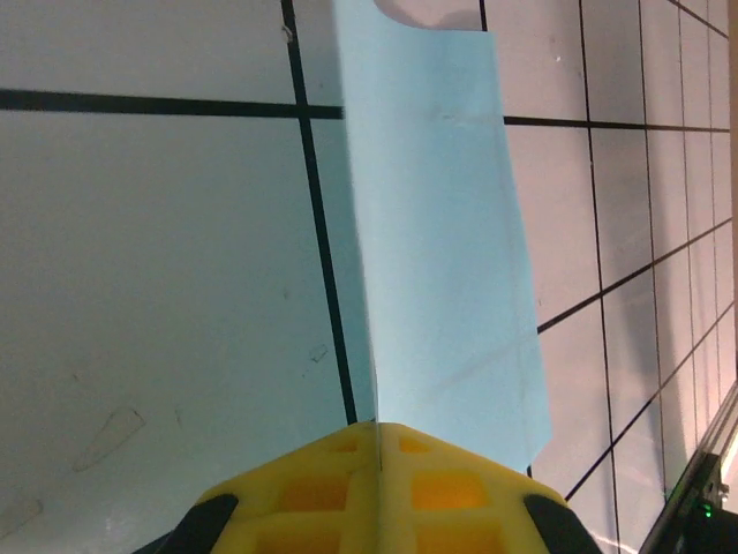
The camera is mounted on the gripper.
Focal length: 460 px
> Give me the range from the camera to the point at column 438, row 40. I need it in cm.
I'd say 17 cm.
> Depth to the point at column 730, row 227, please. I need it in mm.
Around 525 mm.
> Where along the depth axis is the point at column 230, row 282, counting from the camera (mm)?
Close to 117 mm.
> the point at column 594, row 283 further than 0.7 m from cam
no
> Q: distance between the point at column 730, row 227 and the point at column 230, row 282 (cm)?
Straight line: 62 cm.
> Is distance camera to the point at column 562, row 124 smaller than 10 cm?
no
